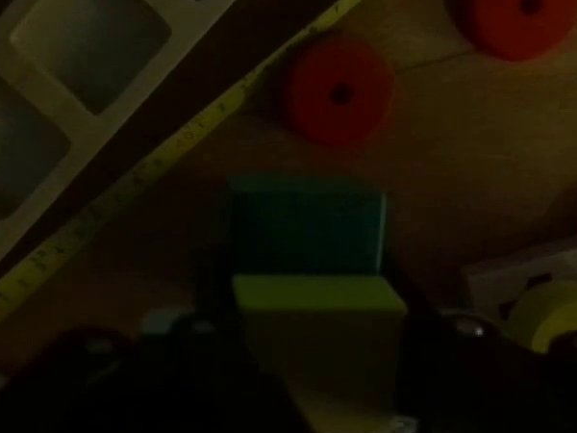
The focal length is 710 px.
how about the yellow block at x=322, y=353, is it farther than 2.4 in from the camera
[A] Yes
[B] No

[A]

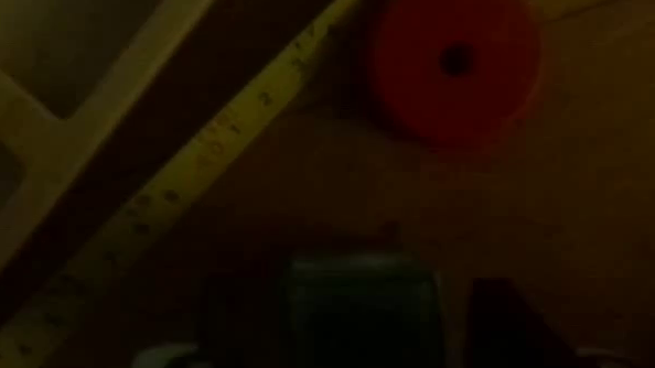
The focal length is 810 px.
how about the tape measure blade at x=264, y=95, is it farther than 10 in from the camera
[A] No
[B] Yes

[A]

